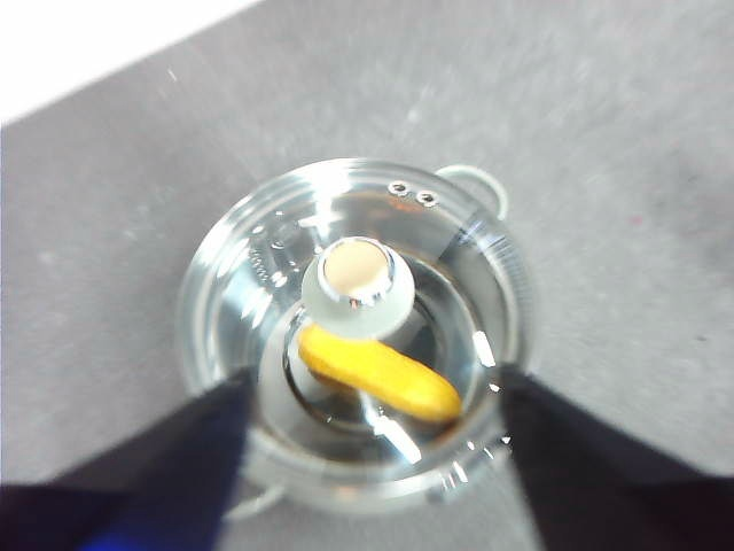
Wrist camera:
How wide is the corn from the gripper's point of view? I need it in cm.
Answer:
Approx. 3.8 centimetres
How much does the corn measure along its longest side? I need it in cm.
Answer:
Approx. 13.1 centimetres
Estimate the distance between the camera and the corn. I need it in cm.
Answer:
Approx. 37.8 centimetres
